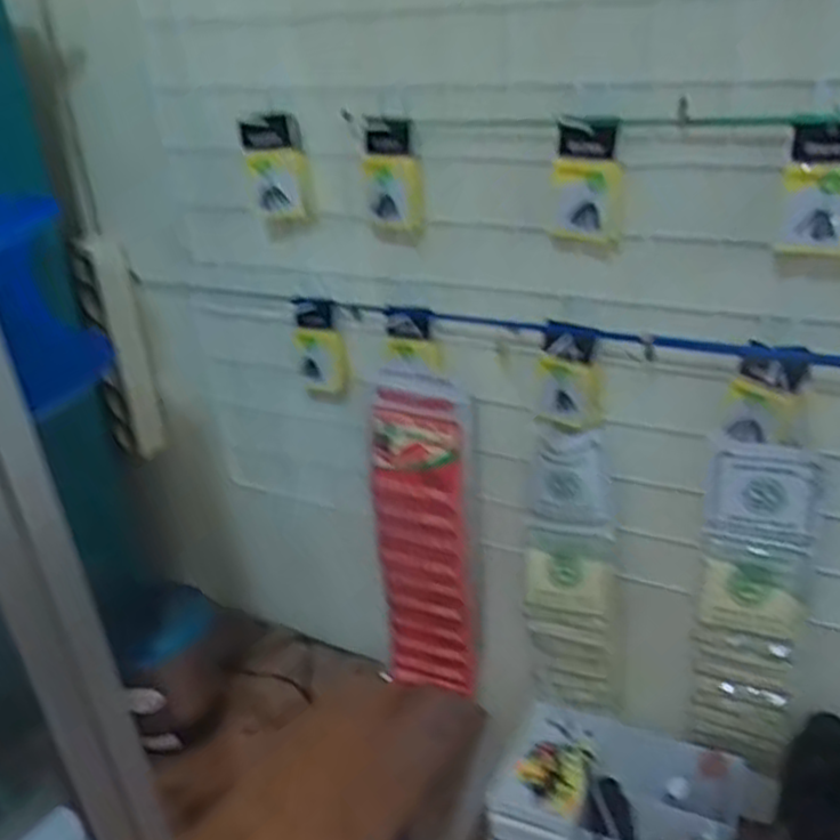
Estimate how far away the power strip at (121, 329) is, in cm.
103.5
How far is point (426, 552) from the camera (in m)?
0.924
